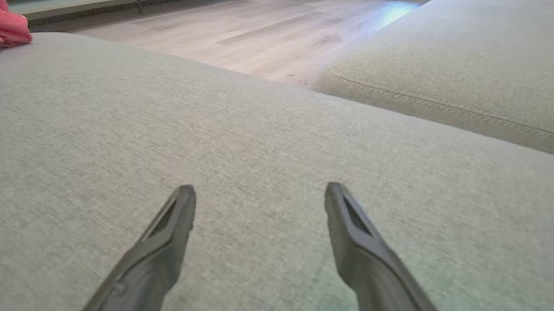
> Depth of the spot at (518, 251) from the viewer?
5 inches
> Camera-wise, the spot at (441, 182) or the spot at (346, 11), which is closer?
the spot at (441, 182)
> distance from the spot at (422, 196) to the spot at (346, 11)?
109 inches
